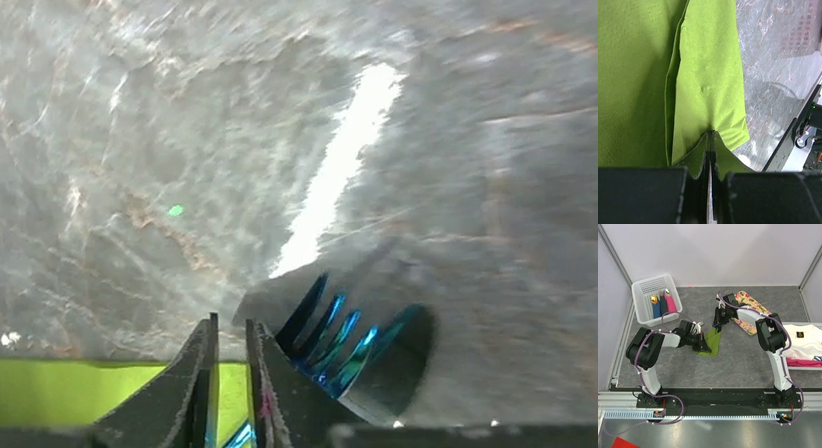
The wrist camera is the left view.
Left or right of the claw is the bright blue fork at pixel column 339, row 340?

Right.

